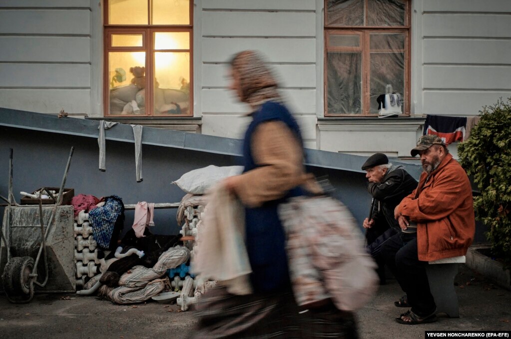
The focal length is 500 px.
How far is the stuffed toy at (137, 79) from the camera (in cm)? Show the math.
Opposite edges: (138, 66), (138, 89)
Physical size ≈ 38.6 cm
Size in pixels = 89 − 66 = 23 px
Depth = focal length × physical size ÷ size in pixels = 500 × 38.6 ÷ 23 = 839.1 cm
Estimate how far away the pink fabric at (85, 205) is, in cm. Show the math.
Opposite edges: (73, 210), (100, 199)
Physical size ≈ 37.2 cm
Size in pixels = √((100 − 73)² + (210 − 199)²) = 29 px
Depth = focal length × physical size ÷ size in pixels = 500 × 37.2 ÷ 29 = 641.4 cm
